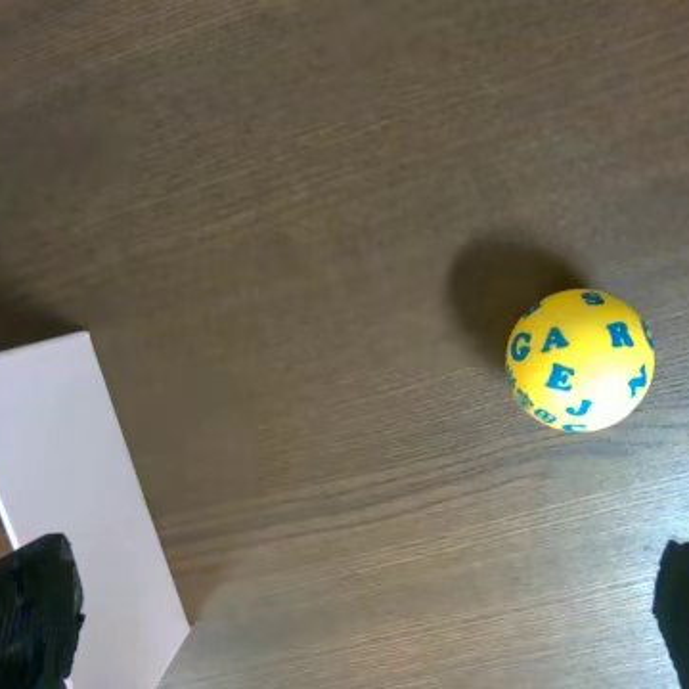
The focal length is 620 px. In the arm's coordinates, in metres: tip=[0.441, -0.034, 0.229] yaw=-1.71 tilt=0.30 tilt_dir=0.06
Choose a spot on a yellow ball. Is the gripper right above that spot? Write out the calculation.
Yellow ball: at (582, 362)
Where the gripper would land: (405, 350)
Gap right in the image ≈ 0.076 m
Gap up in the image ≈ 0.006 m
Image right, in the arm's axes = (cos(yaw), sin(yaw)) = (cos(-1.71), sin(-1.71)) = (-0.139, -0.990)
Image up, in the arm's axes = (-sin(yaw), cos(yaw)) = (0.990, -0.139)
Move = gap right * image right + gap up * image up = 0.076 * (-0.139, -0.990) + 0.006 * (0.990, -0.139) = (-0.005, -0.076) m
New position = tip + move = (0.441, -0.034) + (-0.005, -0.076) = (0.436, -0.110) m
Length of the move = sqrt((-0.005)^2 + (-0.076)^2) = 0.076 m
Lined up (within 0.02 m)? 0.076 >= 0.02, so no
